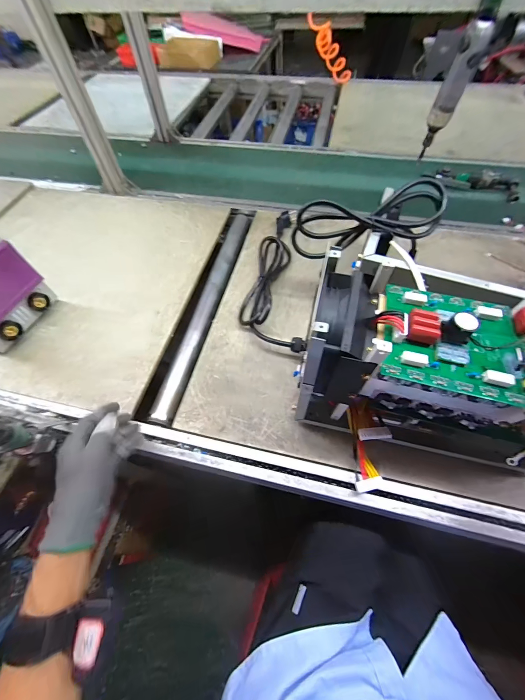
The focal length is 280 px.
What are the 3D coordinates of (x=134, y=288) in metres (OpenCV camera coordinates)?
(-0.283, -0.137, 0.629)

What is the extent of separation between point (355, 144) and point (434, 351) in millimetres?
981

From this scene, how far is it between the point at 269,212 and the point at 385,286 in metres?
0.51

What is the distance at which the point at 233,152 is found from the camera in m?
1.00

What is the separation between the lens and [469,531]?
376mm

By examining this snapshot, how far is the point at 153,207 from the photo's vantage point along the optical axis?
0.79 m

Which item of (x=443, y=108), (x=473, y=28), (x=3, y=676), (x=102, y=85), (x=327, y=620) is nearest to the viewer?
(x=3, y=676)

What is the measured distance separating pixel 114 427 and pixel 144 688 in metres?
1.04

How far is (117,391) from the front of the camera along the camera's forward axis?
509 millimetres

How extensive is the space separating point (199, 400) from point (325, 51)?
142.3 cm

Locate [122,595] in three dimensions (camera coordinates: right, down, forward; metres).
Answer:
(-0.460, 0.809, 0.937)

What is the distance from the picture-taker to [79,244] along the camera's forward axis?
2.347ft

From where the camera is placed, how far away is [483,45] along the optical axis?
0.45m

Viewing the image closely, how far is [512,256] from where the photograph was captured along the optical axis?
24.67 inches

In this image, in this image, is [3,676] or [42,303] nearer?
[3,676]

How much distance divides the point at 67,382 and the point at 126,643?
94.1cm

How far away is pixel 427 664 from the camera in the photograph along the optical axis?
36.9cm

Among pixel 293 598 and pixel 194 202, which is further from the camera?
pixel 194 202

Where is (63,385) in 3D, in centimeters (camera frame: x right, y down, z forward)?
(-35.8, 6.4, 51.1)

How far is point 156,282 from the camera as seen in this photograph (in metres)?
0.63

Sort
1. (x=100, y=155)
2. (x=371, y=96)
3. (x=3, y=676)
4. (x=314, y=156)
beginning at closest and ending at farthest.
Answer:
(x=3, y=676) < (x=100, y=155) < (x=314, y=156) < (x=371, y=96)

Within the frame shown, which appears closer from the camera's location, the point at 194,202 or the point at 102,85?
the point at 194,202

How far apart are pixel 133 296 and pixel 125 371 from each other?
7.20 inches
